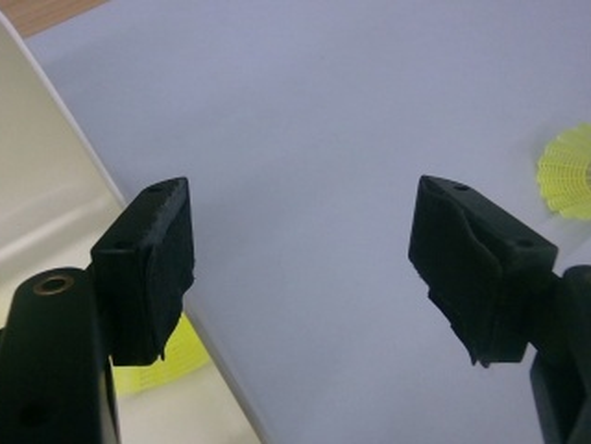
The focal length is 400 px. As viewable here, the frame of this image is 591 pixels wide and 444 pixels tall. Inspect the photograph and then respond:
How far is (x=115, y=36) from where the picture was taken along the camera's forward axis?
28.9 centimetres

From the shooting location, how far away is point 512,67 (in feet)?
1.093

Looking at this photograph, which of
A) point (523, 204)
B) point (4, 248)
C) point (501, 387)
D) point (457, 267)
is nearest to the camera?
point (457, 267)

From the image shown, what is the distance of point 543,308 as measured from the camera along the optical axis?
3.01 inches

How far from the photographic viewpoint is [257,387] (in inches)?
9.74

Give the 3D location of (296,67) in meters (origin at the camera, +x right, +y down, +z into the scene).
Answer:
(0.000, -0.117, 0.305)

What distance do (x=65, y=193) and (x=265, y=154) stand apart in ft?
0.436

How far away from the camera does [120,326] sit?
76mm

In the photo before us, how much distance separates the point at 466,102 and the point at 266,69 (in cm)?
15.7

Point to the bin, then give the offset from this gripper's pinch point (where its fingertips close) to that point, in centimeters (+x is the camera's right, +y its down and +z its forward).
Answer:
[23,167], offset (-15.4, -2.6, 11.2)

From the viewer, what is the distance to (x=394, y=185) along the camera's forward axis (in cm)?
29.3

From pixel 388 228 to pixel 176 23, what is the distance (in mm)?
221

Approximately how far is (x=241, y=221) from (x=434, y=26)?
0.746 feet

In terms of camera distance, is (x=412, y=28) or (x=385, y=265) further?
(x=412, y=28)

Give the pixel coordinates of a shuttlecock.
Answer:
(161, 367)

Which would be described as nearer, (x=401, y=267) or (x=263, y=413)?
(x=263, y=413)

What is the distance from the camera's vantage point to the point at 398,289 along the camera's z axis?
10.85 inches

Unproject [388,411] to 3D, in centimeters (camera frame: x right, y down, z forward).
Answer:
(5.9, 12.0, 25.6)

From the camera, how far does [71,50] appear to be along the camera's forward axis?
281mm
